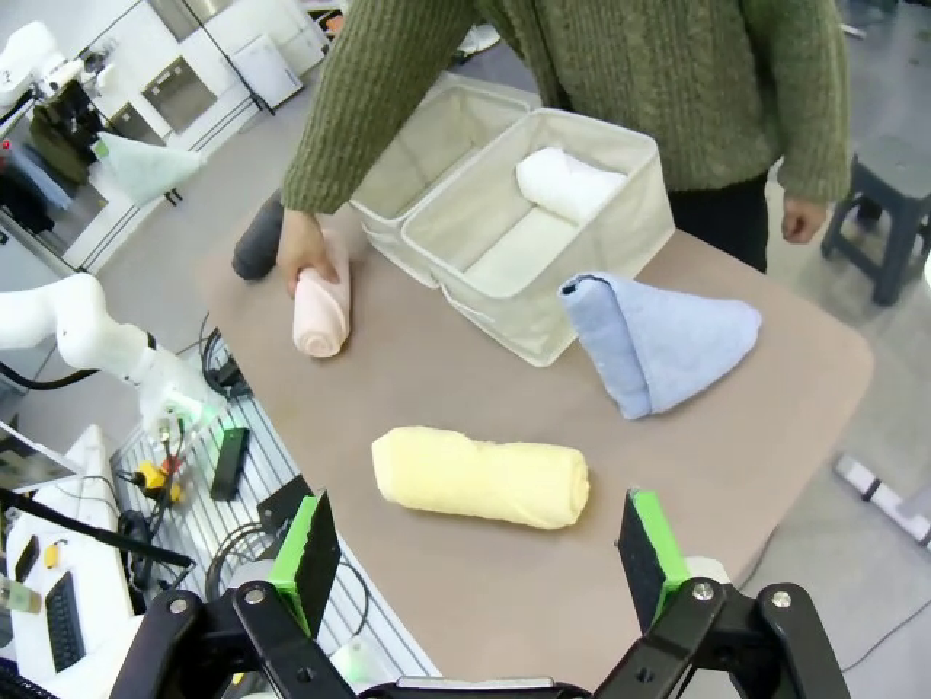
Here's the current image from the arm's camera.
Would the yellow roll at x=480, y=476 make it through a 3.5 centimeters-wide passage? True or false? -> False.
I want to know how far the yellow roll at x=480, y=476 is from the camera. Answer in centimetres. -> 51.7 centimeters.
